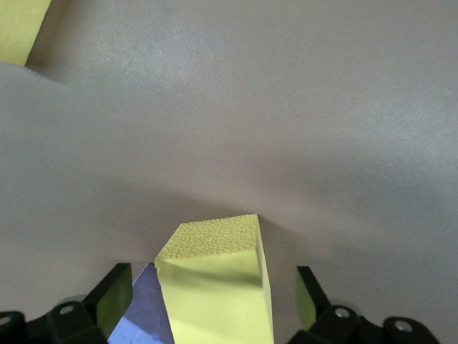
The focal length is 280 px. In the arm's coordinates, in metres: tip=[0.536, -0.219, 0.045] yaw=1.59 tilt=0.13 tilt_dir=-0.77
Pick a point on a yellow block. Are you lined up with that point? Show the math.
Yellow block: at (214, 287)
Spot straight below the gripper: (213, 280)
Error right in the picture ~ 0.002 m
Error up in the picture ~ 0.001 m
Picture right, in the arm's axes = (cos(yaw), sin(yaw)) = (cos(1.59), sin(1.59)) = (-0.019, 1.000)
Picture up, in the arm's axes = (-sin(yaw), cos(yaw)) = (-1.000, -0.019)
Move = error right * picture right + error up * picture up = 0.002 * (-0.019, 1.000) + 0.001 * (-1.000, -0.019) = (-0.001, 0.002) m
New position = tip + move = (0.536, -0.219) + (-0.001, 0.002) = (0.535, -0.217) m
Distance to move = sqrt((-0.001)**2 + 0.002**2) = 0.002 m
Lined up (within 0.02 m)? 0.002 < 0.02, so yes
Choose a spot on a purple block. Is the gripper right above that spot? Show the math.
Purple block: at (144, 315)
Spot straight below the gripper: (213, 280)
Error right in the picture ~ -0.047 m
Error up in the picture ~ -0.029 m
Picture right, in the arm's axes = (cos(yaw), sin(yaw)) = (cos(1.59), sin(1.59)) = (-0.019, 1.000)
Picture up, in the arm's axes = (-sin(yaw), cos(yaw)) = (-1.000, -0.019)
Move = error right * picture right + error up * picture up = -0.047 * (-0.019, 1.000) + (-0.029) * (-1.000, -0.019) = (0.030, -0.046) m
New position = tip + move = (0.536, -0.219) + (0.030, -0.046) = (0.566, -0.265) m
Distance to move = sqrt(0.030**2 + (-0.046)**2) = 0.055 m
Lined up (within 0.02 m)? 0.055 >= 0.02, so no
